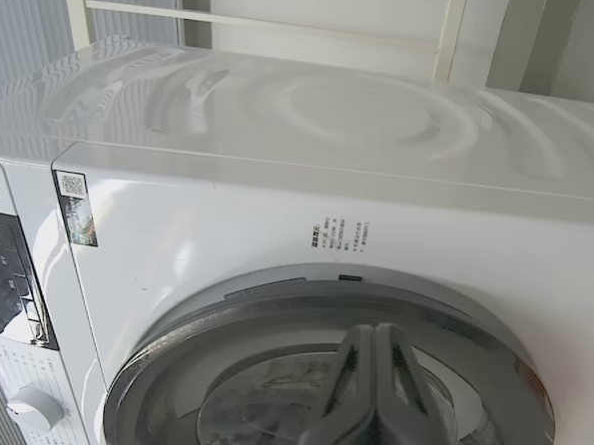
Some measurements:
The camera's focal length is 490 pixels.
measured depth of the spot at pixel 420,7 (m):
1.30
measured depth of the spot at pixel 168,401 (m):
0.49
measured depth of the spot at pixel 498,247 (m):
0.42
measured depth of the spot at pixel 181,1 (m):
1.36
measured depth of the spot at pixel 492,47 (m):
1.31
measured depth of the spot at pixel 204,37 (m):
1.36
